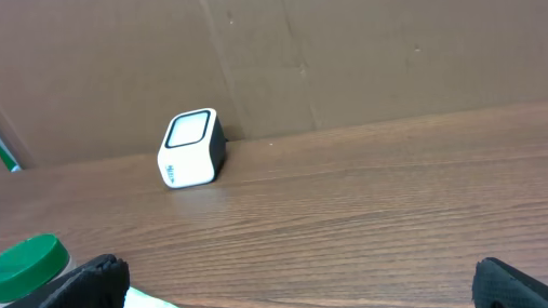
Measured sideways from the fingers, the position of the green lid seen at (x=27, y=265) is 25.8 cm left.
In the pointing direction, the distance still to close between the jaws and the green lid seen at (x=27, y=265) is 17.1 cm.
